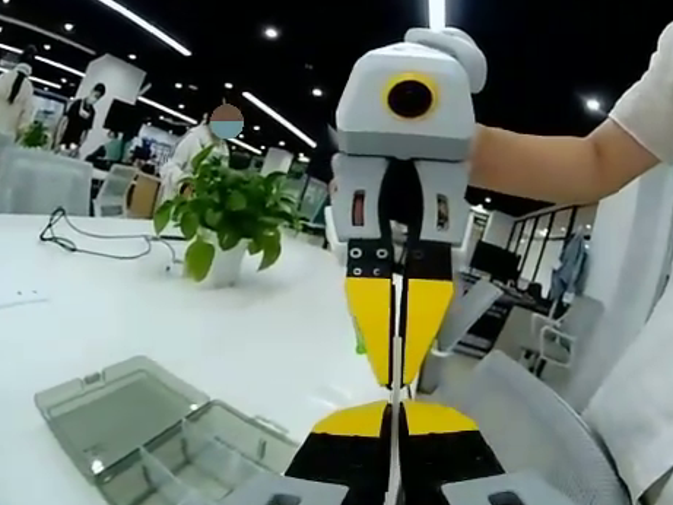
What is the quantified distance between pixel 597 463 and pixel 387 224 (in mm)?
218

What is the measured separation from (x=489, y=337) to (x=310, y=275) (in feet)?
7.960

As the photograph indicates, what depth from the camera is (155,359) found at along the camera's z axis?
0.341 meters

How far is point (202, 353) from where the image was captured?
40.3 cm

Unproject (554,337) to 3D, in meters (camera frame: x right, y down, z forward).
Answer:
(1.670, 0.668, 1.890)

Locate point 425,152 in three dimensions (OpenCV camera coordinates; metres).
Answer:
(0.049, -0.058, 0.164)

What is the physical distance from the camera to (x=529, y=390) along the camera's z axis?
0.776 feet

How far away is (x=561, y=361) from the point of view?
1.754 metres

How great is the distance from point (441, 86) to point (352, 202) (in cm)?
7.6

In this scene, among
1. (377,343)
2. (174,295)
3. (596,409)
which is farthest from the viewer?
(174,295)

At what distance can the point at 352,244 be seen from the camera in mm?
145

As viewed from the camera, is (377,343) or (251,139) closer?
(377,343)

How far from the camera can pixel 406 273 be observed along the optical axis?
0.132 metres

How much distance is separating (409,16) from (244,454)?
131.32 inches

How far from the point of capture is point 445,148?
0.520 feet

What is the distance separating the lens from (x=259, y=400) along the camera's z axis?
34.2 cm

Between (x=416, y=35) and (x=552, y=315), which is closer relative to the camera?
(x=416, y=35)

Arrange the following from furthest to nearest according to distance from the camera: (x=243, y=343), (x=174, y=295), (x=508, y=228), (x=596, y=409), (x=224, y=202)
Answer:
(x=508, y=228) > (x=224, y=202) > (x=174, y=295) > (x=243, y=343) > (x=596, y=409)

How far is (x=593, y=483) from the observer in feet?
0.334

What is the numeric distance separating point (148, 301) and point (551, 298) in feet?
10.152

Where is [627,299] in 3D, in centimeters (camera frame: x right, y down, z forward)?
(177.3, 28.2, 125.0)

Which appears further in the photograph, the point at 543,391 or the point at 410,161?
the point at 543,391

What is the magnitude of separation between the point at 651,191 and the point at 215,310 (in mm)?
2495
